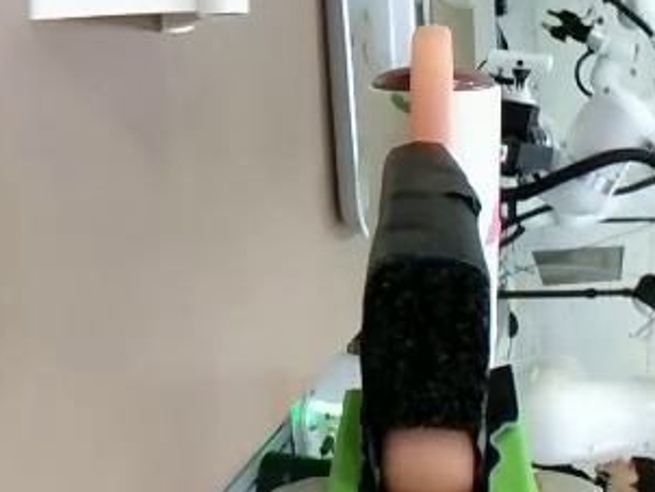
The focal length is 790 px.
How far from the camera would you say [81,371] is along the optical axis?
0.415 metres

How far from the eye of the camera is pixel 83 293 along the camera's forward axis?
0.417 m

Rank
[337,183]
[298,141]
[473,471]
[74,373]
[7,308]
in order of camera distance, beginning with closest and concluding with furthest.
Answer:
1. [473,471]
2. [7,308]
3. [74,373]
4. [298,141]
5. [337,183]

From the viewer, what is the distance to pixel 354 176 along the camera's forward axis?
31.37 inches

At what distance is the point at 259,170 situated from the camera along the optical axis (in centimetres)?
63.2

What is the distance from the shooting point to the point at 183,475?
51.8cm

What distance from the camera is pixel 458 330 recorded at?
102mm

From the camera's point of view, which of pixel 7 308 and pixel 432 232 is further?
pixel 7 308

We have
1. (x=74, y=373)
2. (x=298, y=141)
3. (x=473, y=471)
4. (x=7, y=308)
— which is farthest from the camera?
(x=298, y=141)

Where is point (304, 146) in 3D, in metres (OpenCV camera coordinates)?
(-0.021, -0.091, 0.719)

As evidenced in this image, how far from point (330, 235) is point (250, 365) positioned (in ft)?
0.697

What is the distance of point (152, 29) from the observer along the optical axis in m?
0.472

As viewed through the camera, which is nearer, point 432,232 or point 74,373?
point 432,232

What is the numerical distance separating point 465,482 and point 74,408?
0.345m

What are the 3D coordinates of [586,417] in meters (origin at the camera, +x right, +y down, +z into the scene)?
(0.323, 0.220, 0.943)

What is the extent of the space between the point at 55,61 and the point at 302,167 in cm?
35.7

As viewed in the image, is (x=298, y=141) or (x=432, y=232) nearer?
(x=432, y=232)

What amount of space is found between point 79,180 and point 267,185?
25.0cm

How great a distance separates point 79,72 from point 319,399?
0.745 meters

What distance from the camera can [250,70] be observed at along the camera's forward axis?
1.999ft

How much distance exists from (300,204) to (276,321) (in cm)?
11.2

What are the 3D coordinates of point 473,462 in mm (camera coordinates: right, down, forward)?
(20, 31, 107)

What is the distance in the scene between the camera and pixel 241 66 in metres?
0.593
